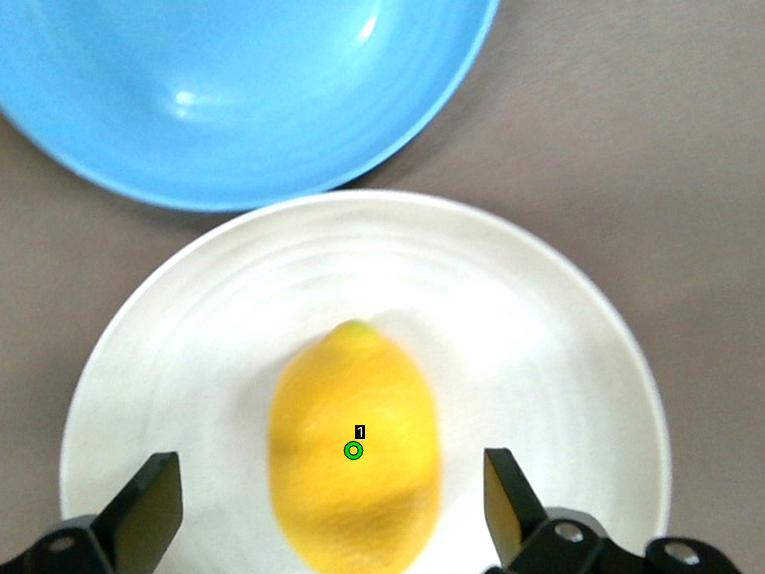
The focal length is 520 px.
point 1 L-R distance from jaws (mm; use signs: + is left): -6
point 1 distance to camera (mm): 173
